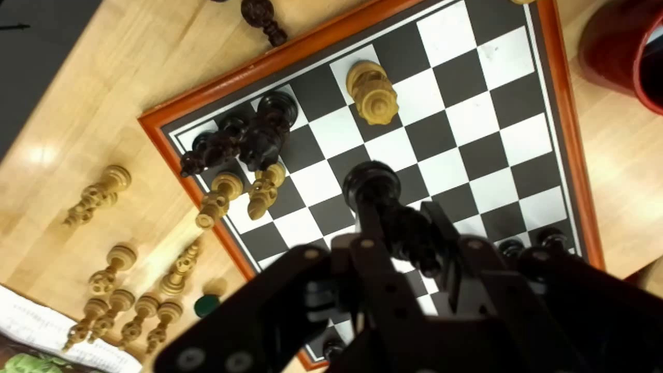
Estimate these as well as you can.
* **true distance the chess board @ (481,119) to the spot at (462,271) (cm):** 26
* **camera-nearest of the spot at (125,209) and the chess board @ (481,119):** chess board @ (481,119)
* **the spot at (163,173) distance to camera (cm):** 40
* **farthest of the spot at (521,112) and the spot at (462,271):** spot at (521,112)
